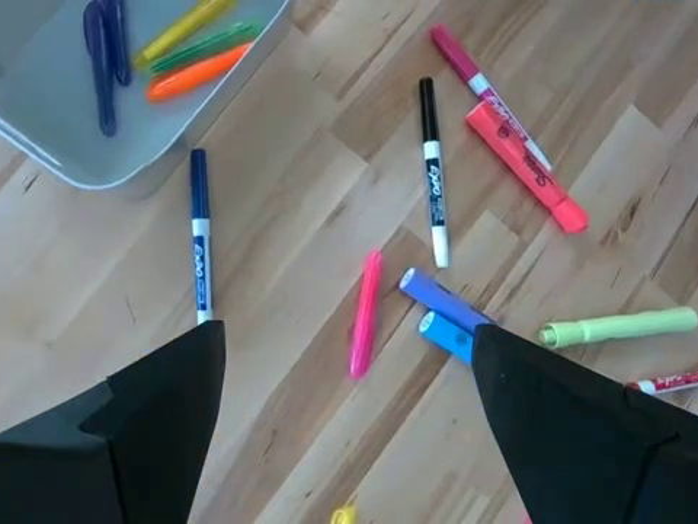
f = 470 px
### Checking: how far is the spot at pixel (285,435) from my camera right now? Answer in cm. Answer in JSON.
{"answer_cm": 31.8}

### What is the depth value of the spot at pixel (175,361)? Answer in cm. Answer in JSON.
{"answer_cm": 7.9}

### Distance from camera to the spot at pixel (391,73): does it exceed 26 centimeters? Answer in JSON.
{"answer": true}

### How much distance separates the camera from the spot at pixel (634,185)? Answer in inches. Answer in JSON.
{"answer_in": 15.0}

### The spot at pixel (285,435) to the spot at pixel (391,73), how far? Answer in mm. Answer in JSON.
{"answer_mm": 267}

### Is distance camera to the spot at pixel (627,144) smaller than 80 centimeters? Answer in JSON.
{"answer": true}

